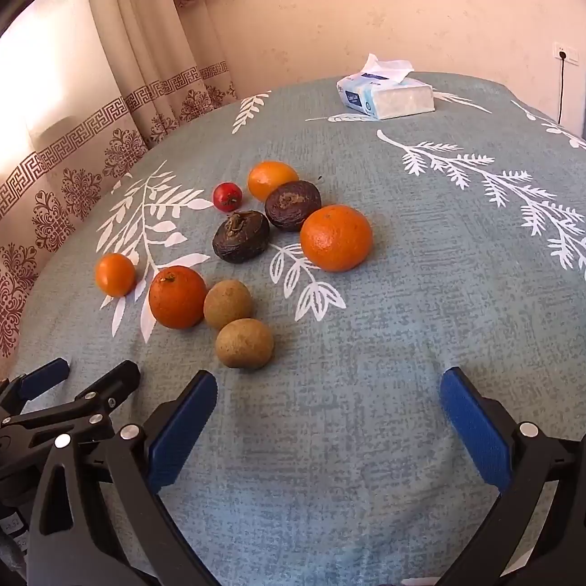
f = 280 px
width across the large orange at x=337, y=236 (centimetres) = 3.8
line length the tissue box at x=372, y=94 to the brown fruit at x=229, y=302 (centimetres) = 29.9
